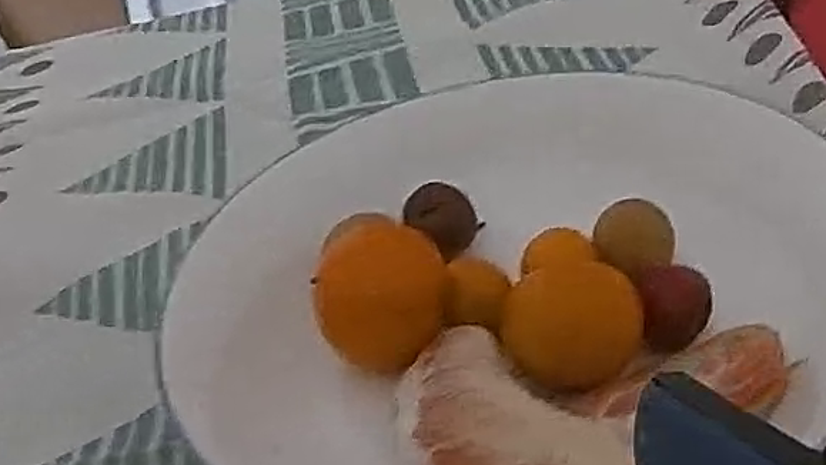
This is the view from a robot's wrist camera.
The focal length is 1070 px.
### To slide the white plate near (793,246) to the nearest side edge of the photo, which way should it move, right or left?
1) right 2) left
1)

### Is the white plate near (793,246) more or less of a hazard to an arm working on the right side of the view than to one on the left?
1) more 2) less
1)

